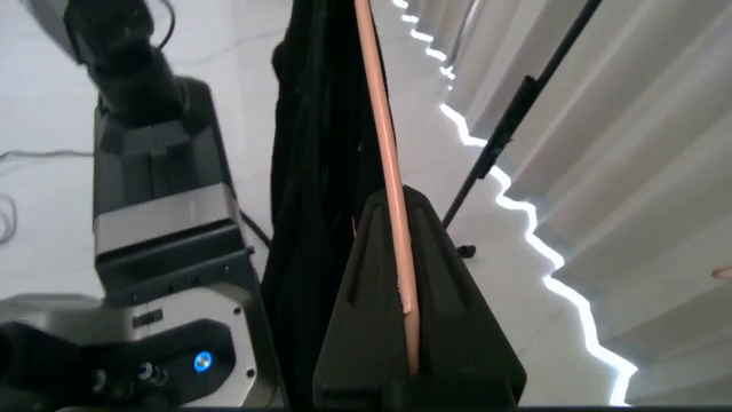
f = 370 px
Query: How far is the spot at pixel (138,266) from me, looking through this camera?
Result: 379 millimetres, roughly.
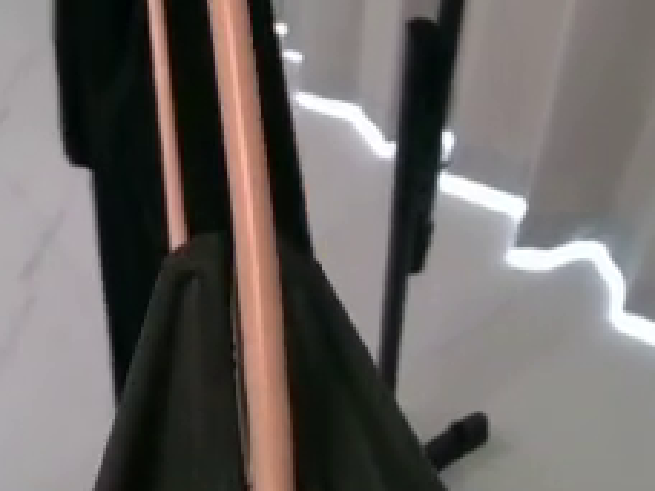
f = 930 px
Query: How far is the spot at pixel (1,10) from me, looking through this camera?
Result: 2083 millimetres, roughly.
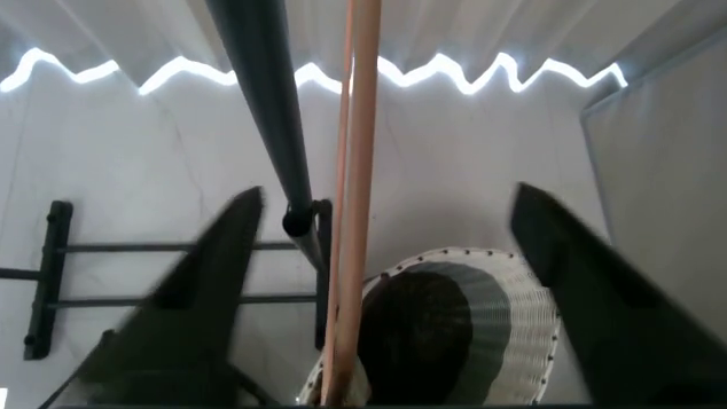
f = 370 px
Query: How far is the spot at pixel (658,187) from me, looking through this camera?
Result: 984 millimetres, roughly.
